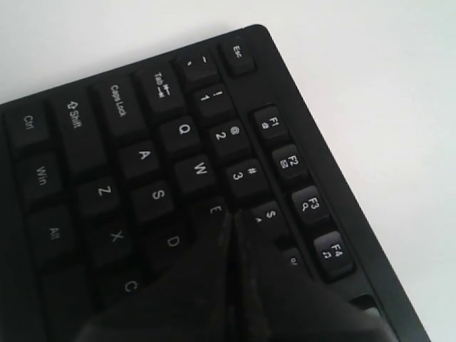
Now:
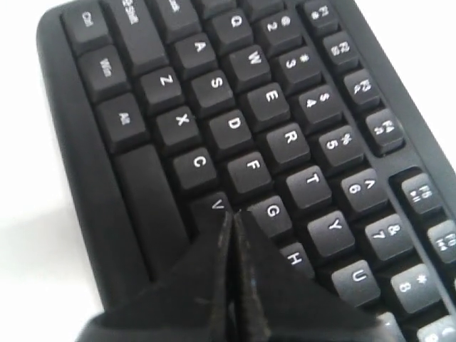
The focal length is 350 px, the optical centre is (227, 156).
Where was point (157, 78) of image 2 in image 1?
[94, 189]
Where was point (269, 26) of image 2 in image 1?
[218, 134]
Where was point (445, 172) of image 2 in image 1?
[398, 304]
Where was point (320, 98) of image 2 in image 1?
[267, 216]
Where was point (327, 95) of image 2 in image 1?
[274, 212]
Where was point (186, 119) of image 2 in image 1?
[121, 236]
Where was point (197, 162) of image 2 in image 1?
[129, 287]
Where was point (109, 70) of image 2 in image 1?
[44, 178]
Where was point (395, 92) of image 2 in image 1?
[345, 209]
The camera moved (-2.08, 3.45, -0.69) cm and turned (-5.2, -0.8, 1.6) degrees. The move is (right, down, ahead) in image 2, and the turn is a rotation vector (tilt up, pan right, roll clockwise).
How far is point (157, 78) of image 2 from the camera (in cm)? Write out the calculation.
Match in image 1: (94, 189)
Lens distortion: small
With the camera's turn undone = (94, 189) rotated by (5.2, 0.8, -1.6) degrees = (101, 161)
Parallax in y = 161 - 78 = 83 px
Pixels from centre = 161 - 156 = 5 px
Depth = (focal length · move down - pixels from centre · move ahead) / parallax = (350 · 3.45 - 5 · (-0.69)) / 83 = (1207.5 - (-3.45)) / 83 = 1210.95 / 83 = 14.6 cm
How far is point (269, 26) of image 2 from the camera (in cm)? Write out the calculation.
Match in image 1: (218, 134)
Lens distortion: small
With the camera's turn undone = (218, 134) rotated by (5.2, 0.8, -1.6) degrees = (222, 102)
Parallax in y = 102 - 26 = 76 px
Pixels from centre = 102 - 156 = -54 px
Depth = (focal length · move down - pixels from centre · move ahead) / parallax = (350 · 3.45 - (-54) · (-0.69)) / 76 = (1207.5 - 37.26) / 76 = 1170.24 / 76 = 15.4 cm
